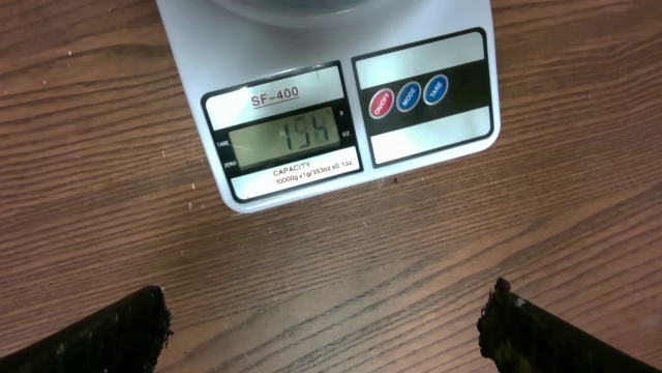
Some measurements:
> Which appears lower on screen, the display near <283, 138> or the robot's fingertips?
the robot's fingertips
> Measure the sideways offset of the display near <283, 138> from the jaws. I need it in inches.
1 left
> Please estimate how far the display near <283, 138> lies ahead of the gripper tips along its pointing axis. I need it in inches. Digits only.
3
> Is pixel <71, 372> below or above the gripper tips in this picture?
below
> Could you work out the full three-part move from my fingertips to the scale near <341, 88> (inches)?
0 right / 2 up / 4 forward
